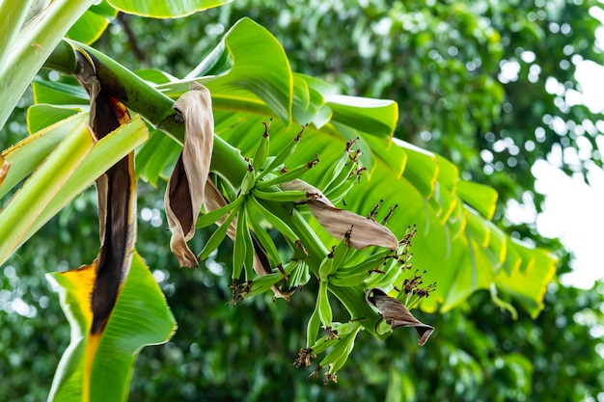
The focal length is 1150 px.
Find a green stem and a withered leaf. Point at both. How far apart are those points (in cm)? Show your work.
Green stem: pixel (220, 163), depth ≈ 176.1 cm
Withered leaf: pixel (110, 200), depth ≈ 169.4 cm
Offset in the image plane ≈ 16.7 cm
Depth offset = 176.1 − 169.4 = 6.7 cm
Distance = √(offset in the image plane² + depth offset²) = √(16.7² + 6.7²) = 18.0 cm
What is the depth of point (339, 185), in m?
1.816
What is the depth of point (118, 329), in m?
1.734
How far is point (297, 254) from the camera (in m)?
1.693
